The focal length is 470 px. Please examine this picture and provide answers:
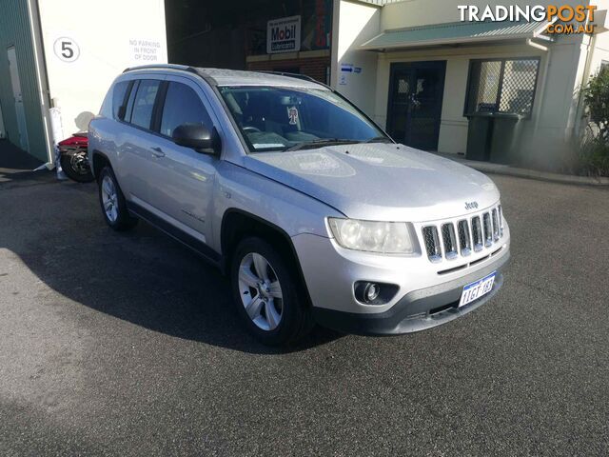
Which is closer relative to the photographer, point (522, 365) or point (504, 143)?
point (522, 365)

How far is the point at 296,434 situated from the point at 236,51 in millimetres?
18217

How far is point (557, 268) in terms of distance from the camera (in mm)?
4836

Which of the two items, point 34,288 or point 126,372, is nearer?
point 126,372

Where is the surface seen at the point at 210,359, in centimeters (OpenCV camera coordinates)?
(-62, 86, 310)

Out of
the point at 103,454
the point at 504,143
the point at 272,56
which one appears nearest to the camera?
the point at 103,454

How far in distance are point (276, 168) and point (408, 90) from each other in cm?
1092

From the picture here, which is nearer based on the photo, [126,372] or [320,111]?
[126,372]

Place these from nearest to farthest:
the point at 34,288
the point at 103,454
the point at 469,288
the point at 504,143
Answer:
the point at 103,454 < the point at 469,288 < the point at 34,288 < the point at 504,143

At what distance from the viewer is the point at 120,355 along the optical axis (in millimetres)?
3127

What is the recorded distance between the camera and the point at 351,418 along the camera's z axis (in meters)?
2.58

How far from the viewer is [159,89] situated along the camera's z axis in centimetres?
443

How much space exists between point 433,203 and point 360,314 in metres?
0.79

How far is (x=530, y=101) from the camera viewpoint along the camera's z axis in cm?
1105

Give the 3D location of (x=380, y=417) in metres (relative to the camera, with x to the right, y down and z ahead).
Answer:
(0.42, 1.04, 2.59)

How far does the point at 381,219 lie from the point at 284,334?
102cm

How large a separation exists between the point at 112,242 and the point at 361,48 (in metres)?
9.39

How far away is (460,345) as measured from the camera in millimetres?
3324

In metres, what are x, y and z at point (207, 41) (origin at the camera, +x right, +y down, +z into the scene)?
(-4.22, -8.17, 20.53)

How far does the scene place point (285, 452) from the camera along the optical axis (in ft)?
7.65

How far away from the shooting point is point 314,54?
13758mm

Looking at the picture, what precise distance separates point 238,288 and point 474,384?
1.69 meters

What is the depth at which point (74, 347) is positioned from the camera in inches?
127
